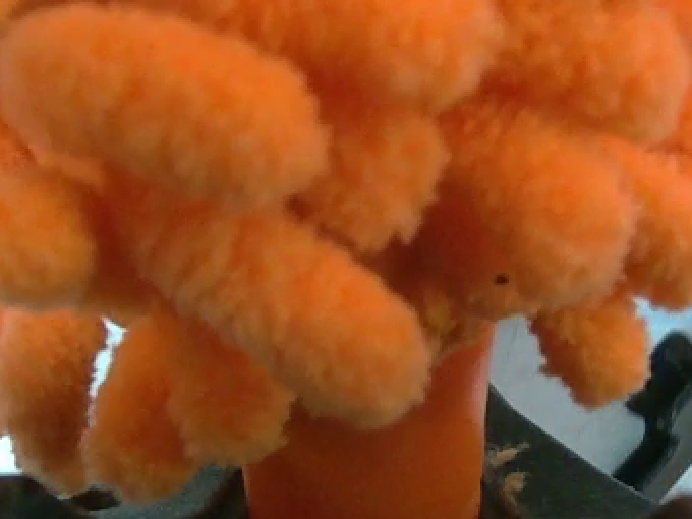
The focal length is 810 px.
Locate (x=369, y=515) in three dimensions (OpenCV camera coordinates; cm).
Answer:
(0.2, 2.4, 7.5)

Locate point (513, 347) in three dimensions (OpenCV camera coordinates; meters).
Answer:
(0.054, 0.028, 0.257)

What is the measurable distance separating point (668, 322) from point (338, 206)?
254mm

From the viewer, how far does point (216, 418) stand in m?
0.061

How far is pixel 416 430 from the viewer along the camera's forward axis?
0.237 feet

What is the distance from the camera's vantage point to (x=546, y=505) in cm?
7.5

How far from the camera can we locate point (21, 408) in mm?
69

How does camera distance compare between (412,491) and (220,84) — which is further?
(412,491)

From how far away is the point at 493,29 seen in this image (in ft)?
0.171

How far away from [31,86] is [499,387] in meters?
0.224

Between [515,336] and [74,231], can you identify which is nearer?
[74,231]

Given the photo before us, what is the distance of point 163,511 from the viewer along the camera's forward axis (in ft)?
0.231

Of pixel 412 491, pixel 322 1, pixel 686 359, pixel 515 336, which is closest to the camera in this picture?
pixel 322 1

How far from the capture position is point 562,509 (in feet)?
0.241

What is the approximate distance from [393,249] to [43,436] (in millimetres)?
35

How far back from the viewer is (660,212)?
0.195 feet

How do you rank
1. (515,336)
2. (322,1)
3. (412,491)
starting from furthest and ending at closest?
1. (515,336)
2. (412,491)
3. (322,1)

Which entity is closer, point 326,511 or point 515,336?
point 326,511

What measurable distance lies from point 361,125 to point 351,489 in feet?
0.119

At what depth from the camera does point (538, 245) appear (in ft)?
0.180

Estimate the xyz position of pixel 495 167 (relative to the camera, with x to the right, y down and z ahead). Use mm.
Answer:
(10, -6, 55)

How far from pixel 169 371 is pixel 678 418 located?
24.9 cm
